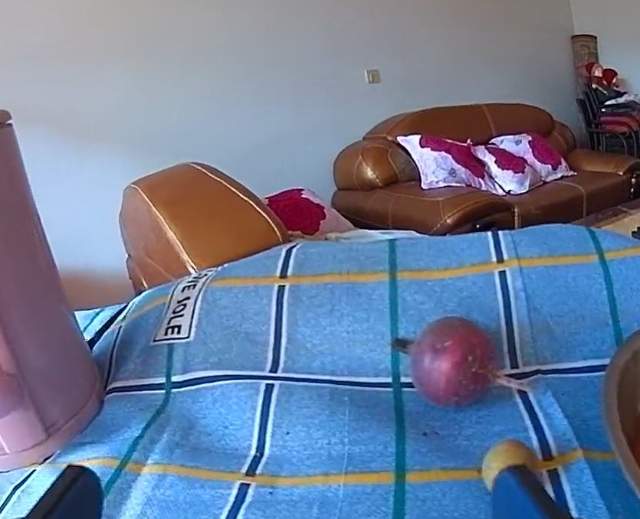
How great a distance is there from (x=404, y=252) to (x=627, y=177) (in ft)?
10.575

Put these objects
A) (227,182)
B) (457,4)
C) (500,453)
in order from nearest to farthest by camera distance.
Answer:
1. (500,453)
2. (227,182)
3. (457,4)

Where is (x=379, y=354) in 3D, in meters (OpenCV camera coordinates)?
(0.039, 0.061, 0.299)

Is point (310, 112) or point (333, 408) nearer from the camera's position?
point (333, 408)

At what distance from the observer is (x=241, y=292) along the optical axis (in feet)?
1.111

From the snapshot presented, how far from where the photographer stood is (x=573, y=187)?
2471 millimetres

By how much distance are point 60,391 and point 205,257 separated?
2.834 feet

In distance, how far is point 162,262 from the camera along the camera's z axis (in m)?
1.352

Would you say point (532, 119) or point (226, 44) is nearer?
point (226, 44)

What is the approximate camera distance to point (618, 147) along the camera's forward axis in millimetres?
3203

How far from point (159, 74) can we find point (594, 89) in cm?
332.4

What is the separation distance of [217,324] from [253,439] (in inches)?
3.83

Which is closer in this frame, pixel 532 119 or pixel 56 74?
pixel 56 74

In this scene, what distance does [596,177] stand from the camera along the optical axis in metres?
2.706

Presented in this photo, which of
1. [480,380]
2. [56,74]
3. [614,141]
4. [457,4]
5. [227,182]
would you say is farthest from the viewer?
[614,141]

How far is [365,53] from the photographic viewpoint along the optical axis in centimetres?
269.7

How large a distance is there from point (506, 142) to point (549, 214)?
0.683 metres

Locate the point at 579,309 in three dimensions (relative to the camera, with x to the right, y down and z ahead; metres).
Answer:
(0.176, 0.028, 0.282)

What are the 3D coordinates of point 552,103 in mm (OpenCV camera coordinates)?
(1986, -1409, 3552)

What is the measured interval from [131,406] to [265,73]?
2421 millimetres

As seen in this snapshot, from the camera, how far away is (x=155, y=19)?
6.860 ft

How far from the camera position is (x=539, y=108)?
3.225 meters

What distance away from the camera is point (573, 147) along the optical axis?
10.478 feet
